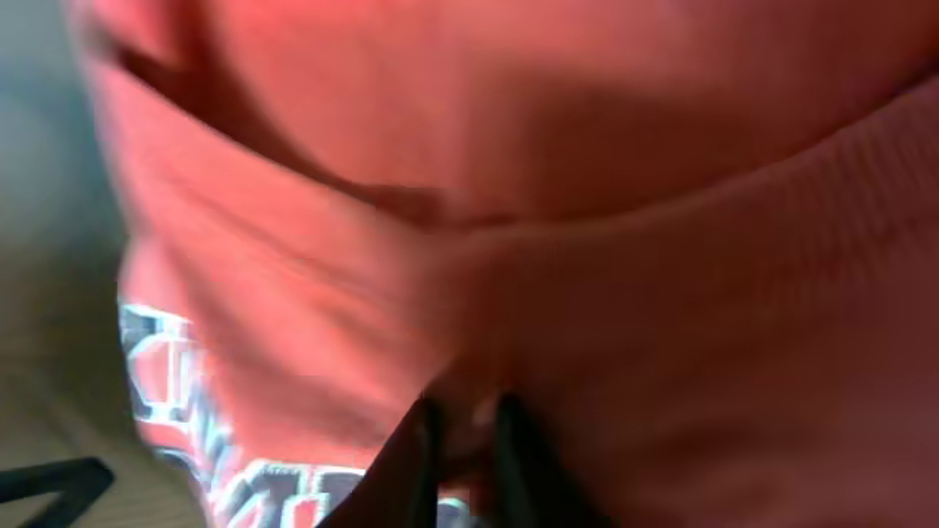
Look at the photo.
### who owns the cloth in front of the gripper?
can't tell from the photo

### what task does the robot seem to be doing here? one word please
folding

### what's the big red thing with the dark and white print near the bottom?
it's a piece of red fabric, likely a shirt.

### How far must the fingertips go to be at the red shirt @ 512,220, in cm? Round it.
5 cm

